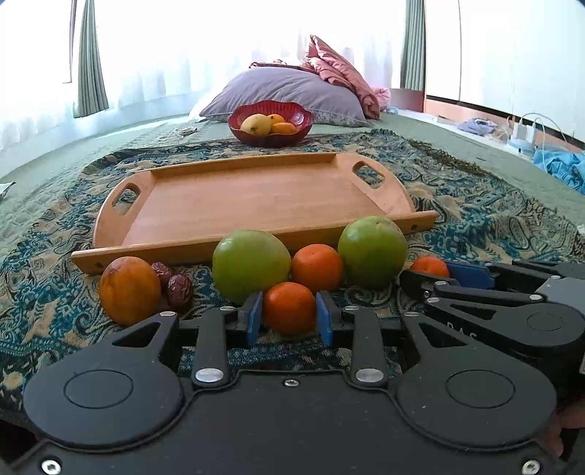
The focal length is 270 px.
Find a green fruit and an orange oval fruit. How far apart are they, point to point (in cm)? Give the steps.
Green fruit: pixel (372, 248), depth: about 19.4 cm
Orange oval fruit: pixel (317, 266), depth: about 19.4 cm
Offset across the image: about 4.3 cm
Depth offset = 19.4 - 19.4 = 0.0 cm
Straight-line distance = sqrt(offset across the image^2 + depth offset^2) = sqrt(4.3^2 + 0.0^2) = 4.3 cm
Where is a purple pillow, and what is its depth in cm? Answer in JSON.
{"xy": [332, 104], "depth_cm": 93.8}
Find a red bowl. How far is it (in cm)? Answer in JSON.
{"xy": [293, 113], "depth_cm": 69.4}
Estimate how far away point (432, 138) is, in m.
0.797
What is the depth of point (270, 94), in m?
0.976
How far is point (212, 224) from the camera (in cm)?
28.6
